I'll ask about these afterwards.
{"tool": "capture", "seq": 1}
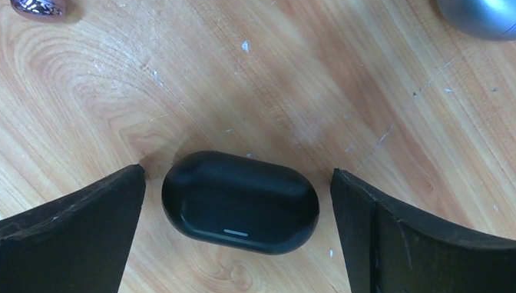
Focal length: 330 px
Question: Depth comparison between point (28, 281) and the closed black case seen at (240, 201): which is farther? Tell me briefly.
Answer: The closed black case seen at (240, 201).

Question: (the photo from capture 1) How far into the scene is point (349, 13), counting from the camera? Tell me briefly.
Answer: Maybe 132 millimetres.

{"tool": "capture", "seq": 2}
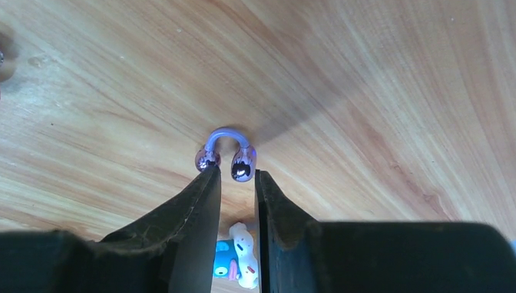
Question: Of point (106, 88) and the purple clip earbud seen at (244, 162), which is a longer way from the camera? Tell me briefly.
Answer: The purple clip earbud seen at (244, 162) sits farther back.

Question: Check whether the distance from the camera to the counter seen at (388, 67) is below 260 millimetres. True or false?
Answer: True.

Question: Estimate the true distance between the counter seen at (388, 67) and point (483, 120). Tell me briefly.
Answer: Somewhere around 71 millimetres.

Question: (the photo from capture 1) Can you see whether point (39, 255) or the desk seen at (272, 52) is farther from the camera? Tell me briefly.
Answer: My answer is the desk seen at (272, 52).

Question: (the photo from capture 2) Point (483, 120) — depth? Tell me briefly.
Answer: 165 millimetres, roughly.

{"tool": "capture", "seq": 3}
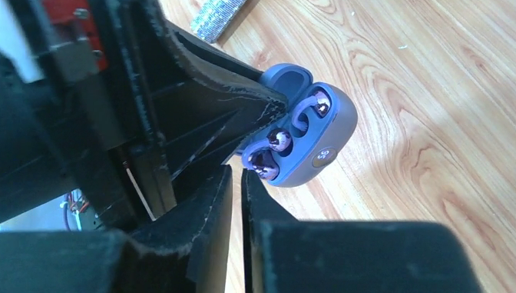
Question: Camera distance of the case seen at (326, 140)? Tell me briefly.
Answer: About 165 millimetres.

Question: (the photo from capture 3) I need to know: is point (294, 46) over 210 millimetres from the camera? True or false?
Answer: True.

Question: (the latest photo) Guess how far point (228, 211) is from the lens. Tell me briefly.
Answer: 125 millimetres.

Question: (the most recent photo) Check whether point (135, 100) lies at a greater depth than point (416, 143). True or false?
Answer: False.

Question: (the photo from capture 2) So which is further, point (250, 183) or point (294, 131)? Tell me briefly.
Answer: I think point (250, 183).

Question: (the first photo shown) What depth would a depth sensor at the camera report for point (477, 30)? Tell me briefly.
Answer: Close to 117 millimetres.

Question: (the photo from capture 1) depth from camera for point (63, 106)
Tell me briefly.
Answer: About 141 millimetres.

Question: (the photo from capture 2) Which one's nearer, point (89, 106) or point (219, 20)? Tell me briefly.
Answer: Point (219, 20) is nearer the lens.

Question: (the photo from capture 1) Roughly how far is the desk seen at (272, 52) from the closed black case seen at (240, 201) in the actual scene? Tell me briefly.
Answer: Approximately 62 millimetres.

